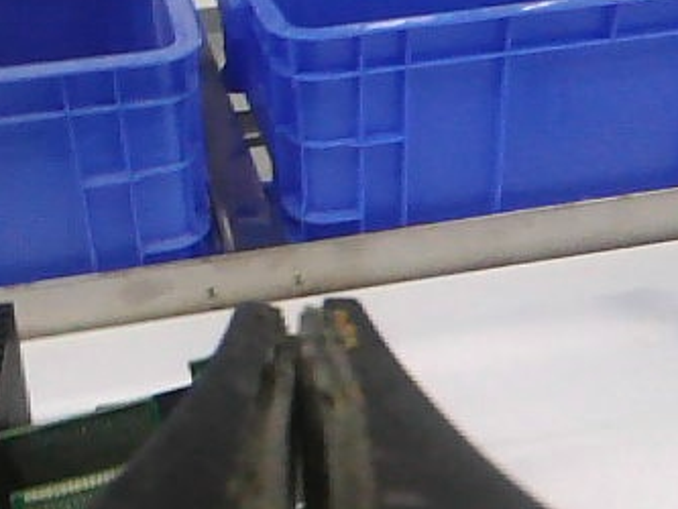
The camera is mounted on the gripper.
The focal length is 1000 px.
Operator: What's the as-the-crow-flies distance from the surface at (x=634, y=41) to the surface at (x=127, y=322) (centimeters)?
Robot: About 36.4 cm
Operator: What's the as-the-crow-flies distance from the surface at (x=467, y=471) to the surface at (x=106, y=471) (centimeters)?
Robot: About 35.3 cm
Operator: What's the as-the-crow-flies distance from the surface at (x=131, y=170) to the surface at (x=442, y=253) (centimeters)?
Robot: About 21.5 cm
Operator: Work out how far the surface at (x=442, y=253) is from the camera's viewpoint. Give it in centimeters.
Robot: About 67.0 cm
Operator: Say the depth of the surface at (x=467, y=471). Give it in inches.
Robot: About 3.3 in
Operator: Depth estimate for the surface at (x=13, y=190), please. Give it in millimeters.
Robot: About 576 mm
